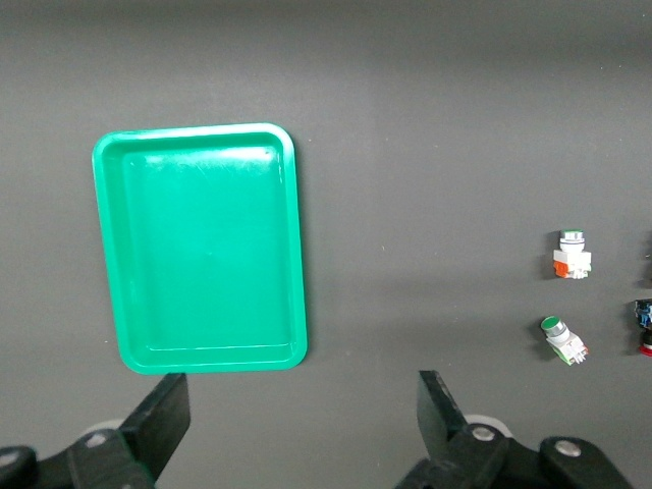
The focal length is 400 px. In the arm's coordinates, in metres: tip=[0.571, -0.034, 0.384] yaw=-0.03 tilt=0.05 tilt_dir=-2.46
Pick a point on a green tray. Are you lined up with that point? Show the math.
Green tray: at (198, 204)
Going straight down, the gripper lands at: (332, 260)
Gap right in the picture: about -0.183 m
Gap up in the picture: about 0.081 m
Picture right, in the arm's axes = (cos(yaw), sin(yaw)) = (cos(-0.03), sin(-0.03)) = (1.000, -0.030)
Picture up, in the arm's axes = (-sin(yaw), cos(yaw)) = (0.030, 1.000)
Move = gap right * picture right + gap up * picture up = -0.183 * (1.000, -0.030) + 0.081 * (0.030, 1.000) = (-0.181, 0.086) m
Goal = tip + move = (0.571, -0.034) + (-0.181, 0.086) = (0.390, 0.052) m
Length of the move = sqrt((-0.181)^2 + 0.086^2) = 0.200 m
Lined up (within 0.02 m)? 0.200 >= 0.02, so no
